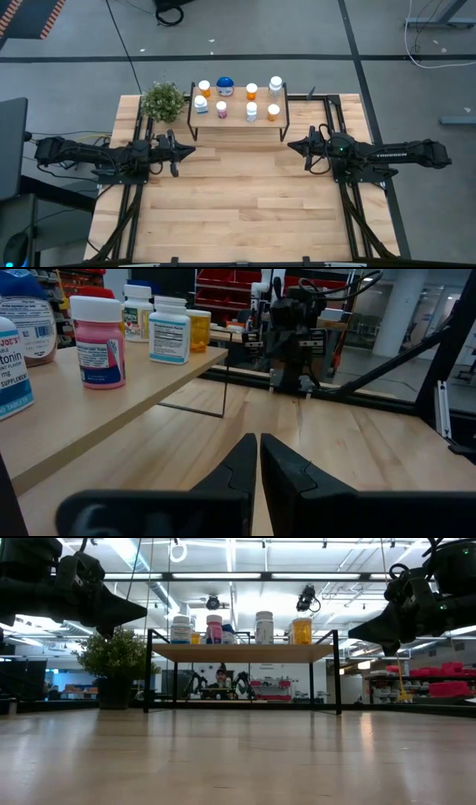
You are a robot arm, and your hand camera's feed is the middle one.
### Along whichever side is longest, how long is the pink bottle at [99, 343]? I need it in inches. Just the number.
3

